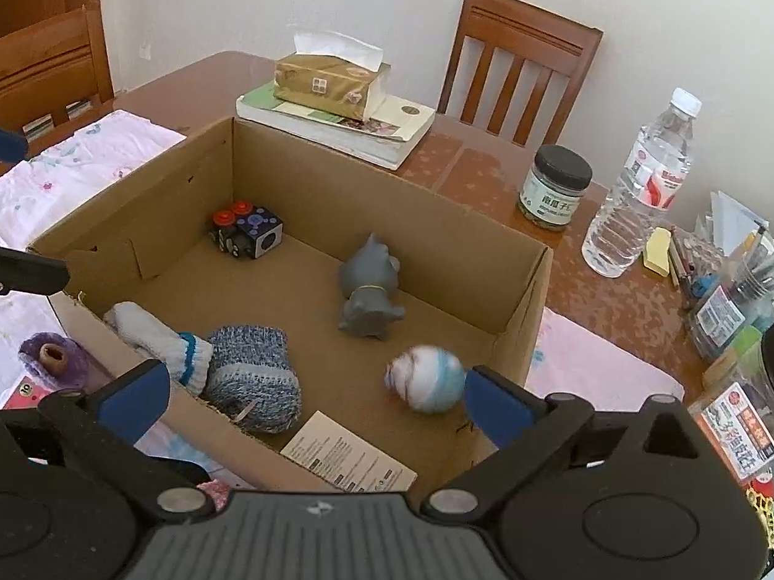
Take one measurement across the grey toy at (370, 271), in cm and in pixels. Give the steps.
True span ≈ 7.9 cm
Opposite edges: (370, 234), (372, 336)
Span in pixels = √((372 − 370)² + (336 − 234)²) = 102 px
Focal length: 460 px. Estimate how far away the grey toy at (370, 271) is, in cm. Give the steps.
Distance from the camera = focal length × true span ÷ span in pixels = 460 × 7.9 ÷ 102 = 35.6 cm
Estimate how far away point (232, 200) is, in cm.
44.0
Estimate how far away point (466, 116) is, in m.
1.22
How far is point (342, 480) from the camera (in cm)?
25.1
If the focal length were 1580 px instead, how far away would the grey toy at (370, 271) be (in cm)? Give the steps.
Distance from the camera = focal length × true span ÷ span in pixels = 1580 × 7.9 ÷ 102 = 122.4 cm
